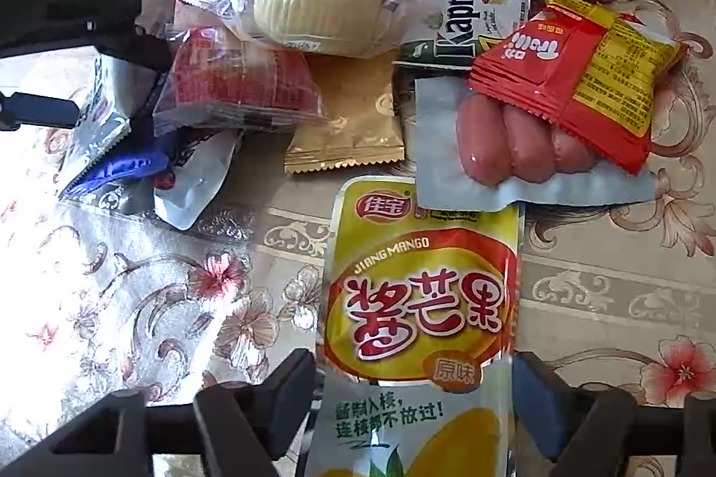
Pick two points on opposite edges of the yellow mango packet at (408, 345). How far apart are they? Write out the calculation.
Real size ≈ 6.7 cm
Edges: (318, 341), (510, 350)
Size in the image = √((510 − 318)² + (350 − 341)²) = 192 px
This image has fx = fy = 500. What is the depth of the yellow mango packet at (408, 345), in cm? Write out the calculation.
Distance from the camera = focal length × real size / size in the image = 500 × 6.7 / 192 = 17.4 cm
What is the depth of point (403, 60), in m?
0.216
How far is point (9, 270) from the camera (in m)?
0.218
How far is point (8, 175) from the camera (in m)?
0.253
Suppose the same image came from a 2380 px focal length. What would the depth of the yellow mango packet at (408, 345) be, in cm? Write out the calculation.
Distance from the camera = focal length × real size / size in the image = 2380 × 6.7 / 192 = 83.1 cm
